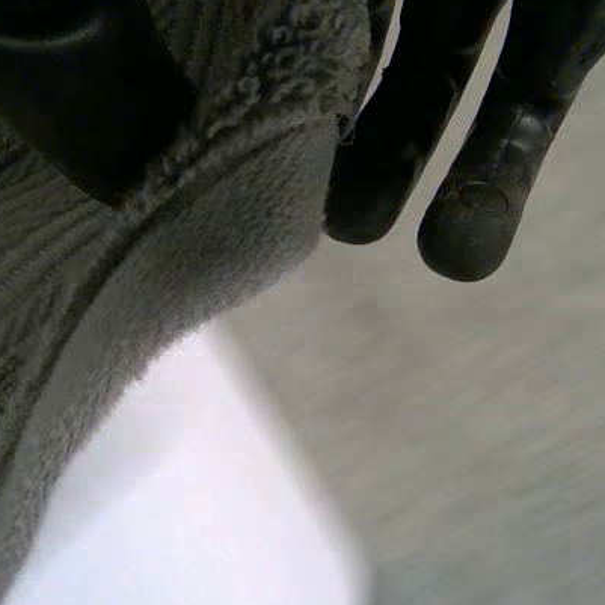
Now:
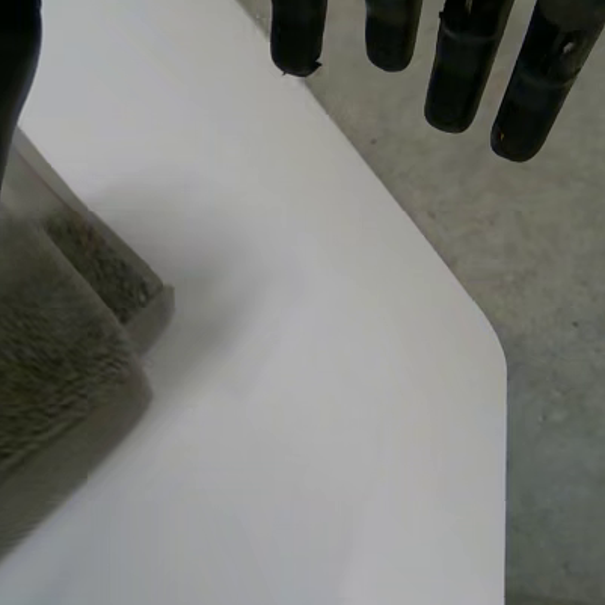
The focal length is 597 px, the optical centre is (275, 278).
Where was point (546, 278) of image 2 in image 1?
[386, 539]
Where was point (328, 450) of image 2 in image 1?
out of view
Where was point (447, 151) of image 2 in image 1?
[304, 411]
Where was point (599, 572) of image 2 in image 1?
out of view
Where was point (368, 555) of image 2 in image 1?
out of view
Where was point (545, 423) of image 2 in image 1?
out of view
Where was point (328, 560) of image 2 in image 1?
out of view
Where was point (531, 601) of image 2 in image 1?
out of view
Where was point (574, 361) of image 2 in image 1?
out of view
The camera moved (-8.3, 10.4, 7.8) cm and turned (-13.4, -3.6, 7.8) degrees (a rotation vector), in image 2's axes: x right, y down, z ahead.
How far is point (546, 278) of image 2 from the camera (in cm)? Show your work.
In image 1: (386, 539)
Lens distortion: small
Without the rotation = (386, 539) rotated by (13.4, 3.6, -7.8) degrees = (440, 370)
Shift in x = 440 - 546 = -106 px
Pixels from centre = 440 - 275 = 165 px
Depth = (focal length · move right - pixels from centre · move ahead) / shift = (597 · (-8.3) - 165 · 7.8) / (-106) = (-4955.1 - 1287) / (-106) = -6242.1 / (-106) = 58.9 cm
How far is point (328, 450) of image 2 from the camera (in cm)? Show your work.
In image 1: out of view, so can't triangulate
Estimated depth ≈ 29.6 cm
